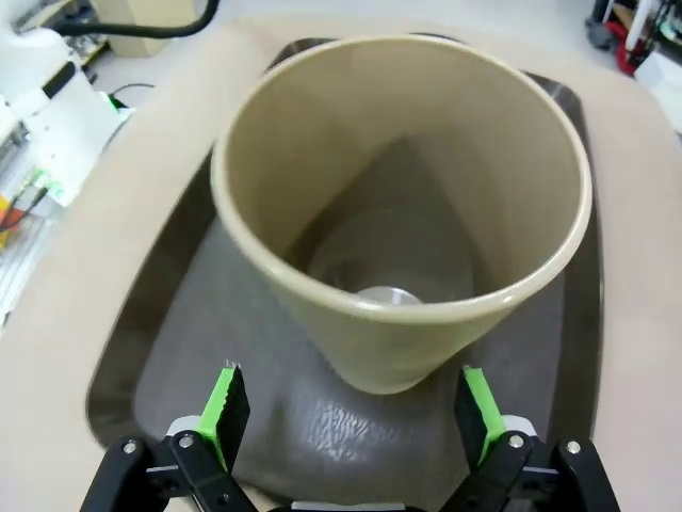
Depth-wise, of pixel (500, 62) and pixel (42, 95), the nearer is pixel (500, 62).
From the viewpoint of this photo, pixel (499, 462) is 0.085 metres away.
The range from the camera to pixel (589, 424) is 0.167 metres.
